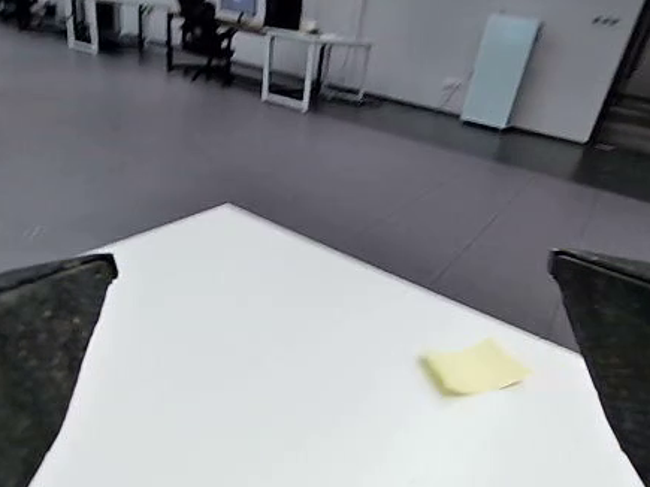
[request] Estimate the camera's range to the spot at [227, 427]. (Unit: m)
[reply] 0.343 meters
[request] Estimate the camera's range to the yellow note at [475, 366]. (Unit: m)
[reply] 0.435 meters
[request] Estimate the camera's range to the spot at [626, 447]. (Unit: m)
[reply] 0.070 meters
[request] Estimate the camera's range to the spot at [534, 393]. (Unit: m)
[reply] 0.407 meters
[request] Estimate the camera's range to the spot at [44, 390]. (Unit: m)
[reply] 0.079 meters
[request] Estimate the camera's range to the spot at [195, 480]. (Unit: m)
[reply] 0.300 meters
